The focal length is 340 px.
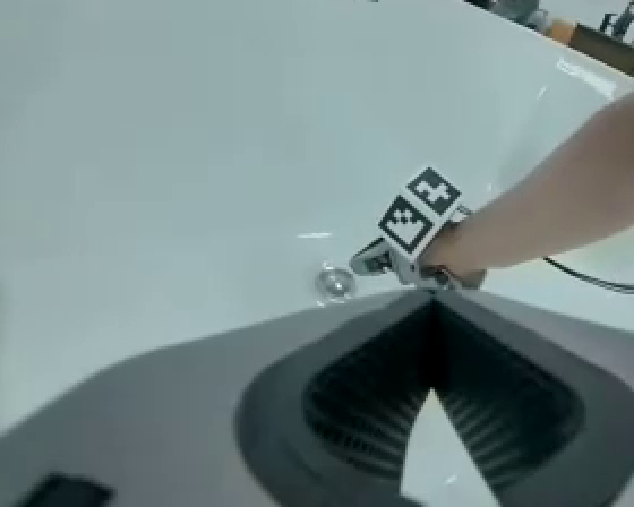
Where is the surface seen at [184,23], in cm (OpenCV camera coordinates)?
(-17.3, -24.9, 34.9)

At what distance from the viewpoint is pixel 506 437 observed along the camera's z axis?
0.08m

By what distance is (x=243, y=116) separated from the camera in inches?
17.77

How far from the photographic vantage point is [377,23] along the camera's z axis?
17.43 inches

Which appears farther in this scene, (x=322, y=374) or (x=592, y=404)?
(x=322, y=374)

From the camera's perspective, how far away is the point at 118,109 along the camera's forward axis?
376 mm

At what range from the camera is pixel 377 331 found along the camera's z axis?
0.308 ft

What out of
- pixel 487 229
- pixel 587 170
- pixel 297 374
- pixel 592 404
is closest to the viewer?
pixel 592 404

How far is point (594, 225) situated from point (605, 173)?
0.05 metres

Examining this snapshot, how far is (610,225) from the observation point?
0.688ft

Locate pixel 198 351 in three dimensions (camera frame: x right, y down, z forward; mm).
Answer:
(-28, 24, 88)

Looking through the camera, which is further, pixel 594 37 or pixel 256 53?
pixel 594 37

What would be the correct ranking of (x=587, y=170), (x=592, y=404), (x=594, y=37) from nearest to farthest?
(x=592, y=404), (x=587, y=170), (x=594, y=37)

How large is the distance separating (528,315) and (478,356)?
0.02 meters

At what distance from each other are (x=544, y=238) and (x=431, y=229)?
0.342 feet

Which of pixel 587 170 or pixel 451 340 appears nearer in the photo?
pixel 451 340

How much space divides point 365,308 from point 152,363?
0.185 feet

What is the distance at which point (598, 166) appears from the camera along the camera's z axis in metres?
0.19

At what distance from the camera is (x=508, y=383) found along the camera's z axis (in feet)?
0.26

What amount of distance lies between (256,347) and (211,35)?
1.350 feet

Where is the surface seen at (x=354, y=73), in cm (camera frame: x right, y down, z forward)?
(4.7, -27.3, 48.1)

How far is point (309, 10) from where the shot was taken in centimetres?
39.6

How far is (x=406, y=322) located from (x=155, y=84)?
16.12 inches
